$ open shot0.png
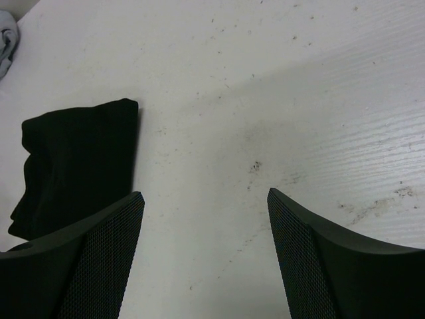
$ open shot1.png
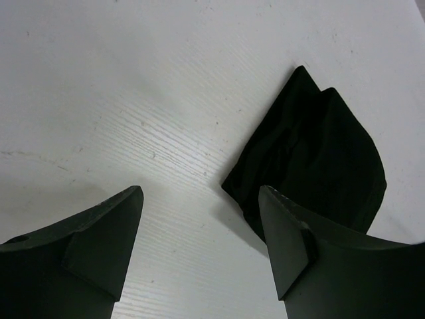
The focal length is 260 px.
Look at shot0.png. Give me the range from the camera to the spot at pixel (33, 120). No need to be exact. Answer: 0.35 metres
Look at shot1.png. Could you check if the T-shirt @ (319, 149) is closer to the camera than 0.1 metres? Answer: no
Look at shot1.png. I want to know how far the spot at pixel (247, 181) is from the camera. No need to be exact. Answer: 0.24 metres
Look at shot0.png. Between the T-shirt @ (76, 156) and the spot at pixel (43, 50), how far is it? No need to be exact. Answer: 0.31 metres
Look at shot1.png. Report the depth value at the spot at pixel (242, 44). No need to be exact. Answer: 0.24 metres
